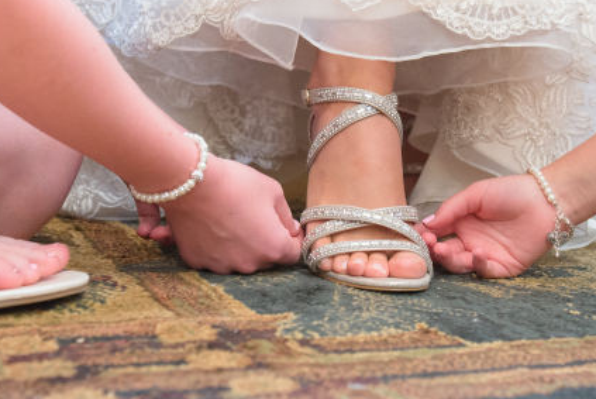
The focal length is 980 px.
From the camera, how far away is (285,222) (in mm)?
880

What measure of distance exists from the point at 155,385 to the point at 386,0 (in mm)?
418

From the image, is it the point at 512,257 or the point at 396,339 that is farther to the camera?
the point at 512,257

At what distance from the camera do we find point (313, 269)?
0.86 m

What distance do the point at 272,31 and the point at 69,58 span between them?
24 centimetres

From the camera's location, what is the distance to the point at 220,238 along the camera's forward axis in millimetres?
828

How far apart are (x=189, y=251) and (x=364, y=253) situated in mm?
151

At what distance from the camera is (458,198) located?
90 centimetres

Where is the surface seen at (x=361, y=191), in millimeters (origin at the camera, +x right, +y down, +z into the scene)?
(56, -8, 870)

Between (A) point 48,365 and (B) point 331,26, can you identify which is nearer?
(A) point 48,365

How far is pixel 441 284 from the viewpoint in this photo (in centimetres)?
86

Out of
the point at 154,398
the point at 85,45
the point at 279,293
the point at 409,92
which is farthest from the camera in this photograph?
the point at 409,92

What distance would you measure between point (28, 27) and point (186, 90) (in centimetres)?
46

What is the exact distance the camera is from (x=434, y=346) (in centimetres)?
67

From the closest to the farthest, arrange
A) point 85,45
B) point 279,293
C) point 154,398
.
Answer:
point 154,398 → point 85,45 → point 279,293

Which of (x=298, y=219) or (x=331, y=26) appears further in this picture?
(x=298, y=219)

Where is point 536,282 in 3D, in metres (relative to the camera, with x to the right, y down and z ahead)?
(0.22, 0.08, 0.89)

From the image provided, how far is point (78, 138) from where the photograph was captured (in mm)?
708

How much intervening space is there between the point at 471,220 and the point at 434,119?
183mm

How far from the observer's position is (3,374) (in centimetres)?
56

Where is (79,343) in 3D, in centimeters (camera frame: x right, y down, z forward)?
(-14, 9, 62)

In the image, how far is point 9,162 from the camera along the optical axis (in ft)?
2.90

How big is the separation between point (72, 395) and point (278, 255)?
0.34 metres
